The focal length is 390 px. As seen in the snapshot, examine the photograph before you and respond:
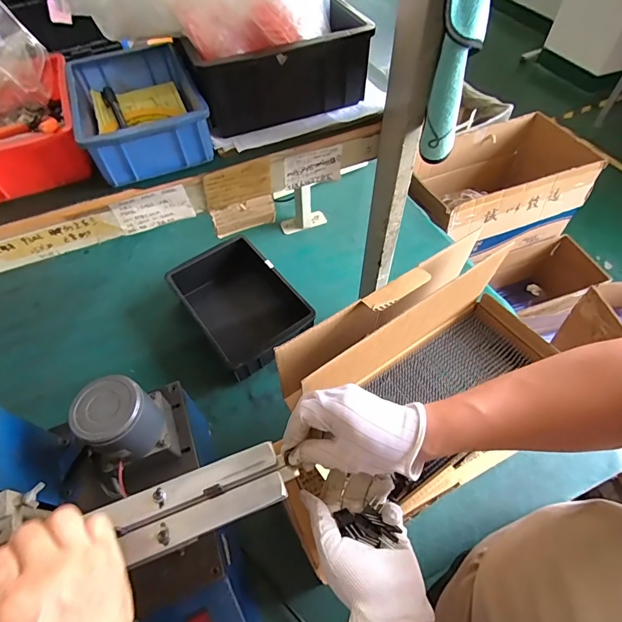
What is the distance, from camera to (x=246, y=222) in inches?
20.72

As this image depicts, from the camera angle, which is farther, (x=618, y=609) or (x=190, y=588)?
(x=190, y=588)

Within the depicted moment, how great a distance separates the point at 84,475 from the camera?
0.494 meters

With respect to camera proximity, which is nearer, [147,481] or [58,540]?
[58,540]

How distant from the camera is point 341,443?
1.149 ft

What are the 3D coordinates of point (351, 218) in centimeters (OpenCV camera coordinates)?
(11.1, -25.4, 106.6)

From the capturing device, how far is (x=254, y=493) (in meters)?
0.370

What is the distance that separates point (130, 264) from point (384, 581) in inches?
34.52

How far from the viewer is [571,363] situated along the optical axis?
0.346 meters

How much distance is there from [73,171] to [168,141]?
112 mm

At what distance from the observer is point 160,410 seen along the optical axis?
49.8 centimetres

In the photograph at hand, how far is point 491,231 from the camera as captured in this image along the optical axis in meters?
1.383

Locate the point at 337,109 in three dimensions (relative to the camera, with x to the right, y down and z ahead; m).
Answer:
(0.033, -0.253, 0.486)

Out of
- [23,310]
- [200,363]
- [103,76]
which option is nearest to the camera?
[103,76]

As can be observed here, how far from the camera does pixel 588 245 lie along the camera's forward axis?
197.5cm

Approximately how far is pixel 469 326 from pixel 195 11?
53.0 cm

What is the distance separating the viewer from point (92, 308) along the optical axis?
0.885 metres

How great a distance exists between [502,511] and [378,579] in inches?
16.30

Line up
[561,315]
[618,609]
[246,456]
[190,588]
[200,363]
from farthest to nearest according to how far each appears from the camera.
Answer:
[561,315] > [200,363] > [190,588] > [246,456] > [618,609]

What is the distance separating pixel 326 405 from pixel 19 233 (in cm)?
37.3

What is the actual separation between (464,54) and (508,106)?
158.6 cm

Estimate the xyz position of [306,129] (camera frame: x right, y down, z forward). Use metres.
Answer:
(-0.006, -0.219, 0.467)
